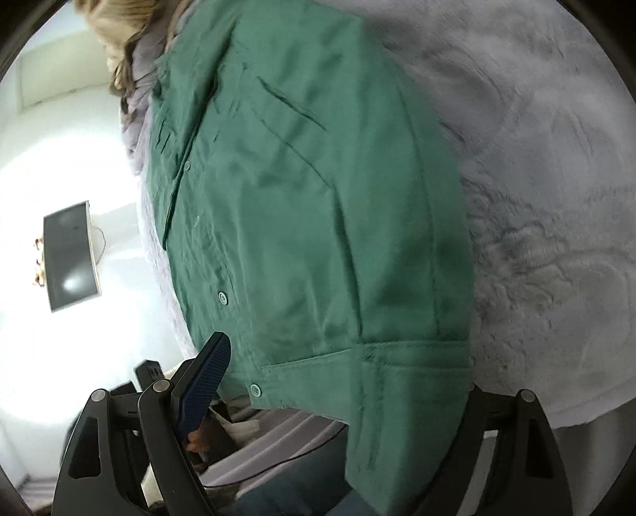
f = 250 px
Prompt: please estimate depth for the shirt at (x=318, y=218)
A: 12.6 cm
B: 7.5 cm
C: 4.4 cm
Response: A

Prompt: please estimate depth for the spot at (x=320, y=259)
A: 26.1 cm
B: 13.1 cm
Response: B

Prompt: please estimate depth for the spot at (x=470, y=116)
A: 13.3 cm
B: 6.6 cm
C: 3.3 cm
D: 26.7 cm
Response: B

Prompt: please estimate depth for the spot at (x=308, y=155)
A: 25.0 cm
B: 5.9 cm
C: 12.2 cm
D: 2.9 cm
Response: C

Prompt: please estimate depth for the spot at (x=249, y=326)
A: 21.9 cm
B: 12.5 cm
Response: A

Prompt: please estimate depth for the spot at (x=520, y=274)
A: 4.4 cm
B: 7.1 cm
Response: B

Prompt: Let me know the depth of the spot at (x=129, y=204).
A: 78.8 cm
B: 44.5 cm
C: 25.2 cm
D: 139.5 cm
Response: D

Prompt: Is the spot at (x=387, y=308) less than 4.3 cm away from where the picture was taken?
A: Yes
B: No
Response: B

